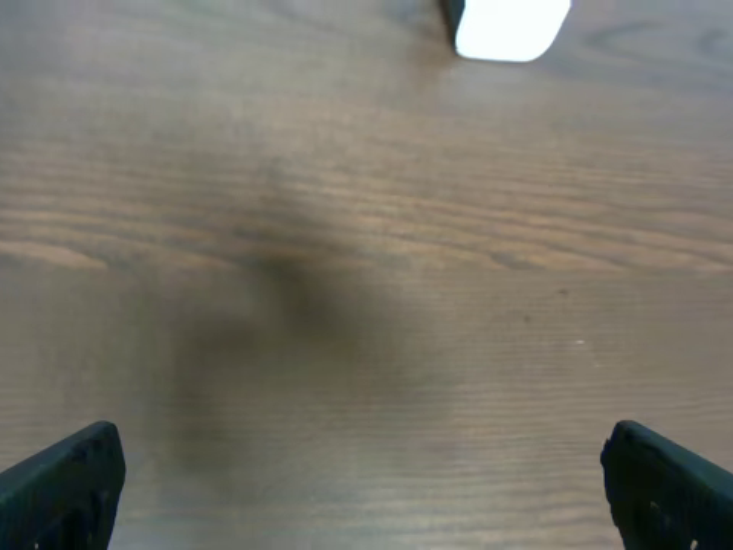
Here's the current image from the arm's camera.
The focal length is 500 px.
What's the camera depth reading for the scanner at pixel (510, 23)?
Looks like 39.2cm.
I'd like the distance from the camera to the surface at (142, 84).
Roughly 34.0cm from the viewpoint.
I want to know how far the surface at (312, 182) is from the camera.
It's roughly 33.4cm from the lens.
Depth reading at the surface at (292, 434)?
The depth is 26.2cm.
